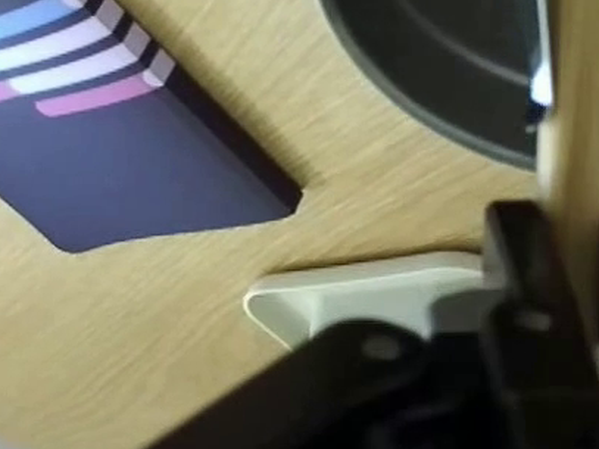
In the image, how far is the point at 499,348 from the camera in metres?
0.122

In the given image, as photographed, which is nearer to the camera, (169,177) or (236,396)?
(236,396)

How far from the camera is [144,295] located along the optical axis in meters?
0.569

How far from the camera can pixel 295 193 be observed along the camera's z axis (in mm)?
435

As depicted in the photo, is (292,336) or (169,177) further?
(292,336)

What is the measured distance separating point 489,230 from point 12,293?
19.23 inches

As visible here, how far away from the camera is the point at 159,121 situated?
0.405 meters

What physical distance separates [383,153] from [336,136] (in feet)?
0.062

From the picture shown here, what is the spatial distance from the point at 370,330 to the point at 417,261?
0.332 m

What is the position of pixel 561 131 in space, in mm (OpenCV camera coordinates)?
(38, -13, 153)

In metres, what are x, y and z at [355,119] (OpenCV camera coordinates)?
(0.021, -0.038, 0.390)

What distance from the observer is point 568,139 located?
15.2cm

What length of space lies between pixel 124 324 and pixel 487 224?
466 millimetres

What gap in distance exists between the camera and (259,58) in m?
0.377

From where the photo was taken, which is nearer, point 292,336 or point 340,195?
point 340,195

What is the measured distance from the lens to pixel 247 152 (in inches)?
16.45

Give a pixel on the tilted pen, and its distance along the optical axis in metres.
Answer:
(586,21), 0.145 metres

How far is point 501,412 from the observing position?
107 millimetres
